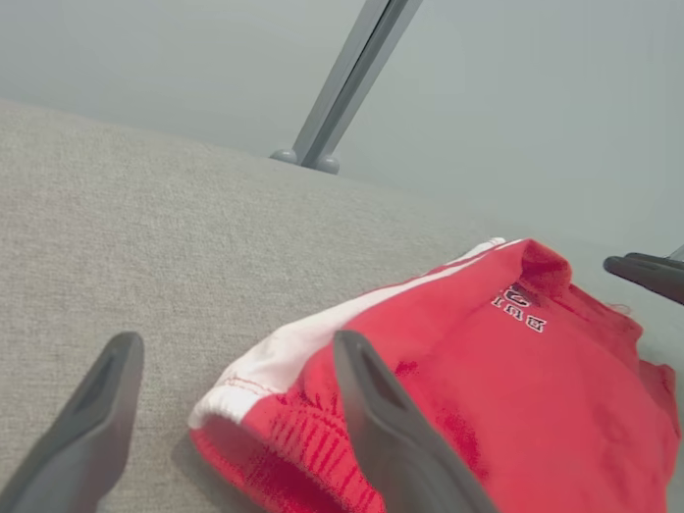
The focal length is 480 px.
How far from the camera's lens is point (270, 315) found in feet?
0.691

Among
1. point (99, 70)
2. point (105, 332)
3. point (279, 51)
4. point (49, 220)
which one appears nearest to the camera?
point (105, 332)

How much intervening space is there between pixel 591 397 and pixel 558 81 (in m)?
0.621

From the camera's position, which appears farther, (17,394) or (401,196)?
(401,196)

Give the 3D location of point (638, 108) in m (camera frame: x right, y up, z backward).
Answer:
(0.448, 0.224, -0.853)

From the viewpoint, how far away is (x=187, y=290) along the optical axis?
196mm

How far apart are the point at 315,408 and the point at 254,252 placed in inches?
4.99

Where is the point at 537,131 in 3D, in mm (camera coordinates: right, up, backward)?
(289, 185, -818)

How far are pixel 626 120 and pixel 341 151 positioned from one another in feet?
1.537

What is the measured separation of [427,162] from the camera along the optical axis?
0.789 metres

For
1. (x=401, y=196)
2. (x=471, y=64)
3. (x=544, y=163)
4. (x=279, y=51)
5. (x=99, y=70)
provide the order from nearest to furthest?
(x=401, y=196) < (x=99, y=70) < (x=279, y=51) < (x=471, y=64) < (x=544, y=163)

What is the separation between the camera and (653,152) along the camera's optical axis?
945 millimetres

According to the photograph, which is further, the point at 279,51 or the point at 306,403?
the point at 279,51

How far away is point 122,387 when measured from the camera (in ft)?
0.262

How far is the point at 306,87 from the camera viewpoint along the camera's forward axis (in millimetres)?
618

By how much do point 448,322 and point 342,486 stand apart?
130 mm

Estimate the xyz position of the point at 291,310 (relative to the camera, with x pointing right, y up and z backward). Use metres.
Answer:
(-0.023, -0.025, -0.220)

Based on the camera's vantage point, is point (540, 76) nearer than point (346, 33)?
No

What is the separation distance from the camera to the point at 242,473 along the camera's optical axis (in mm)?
124

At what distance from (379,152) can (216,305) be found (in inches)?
22.85

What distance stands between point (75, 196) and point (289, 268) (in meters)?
0.108

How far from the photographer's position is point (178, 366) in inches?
6.49

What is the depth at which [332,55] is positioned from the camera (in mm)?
606
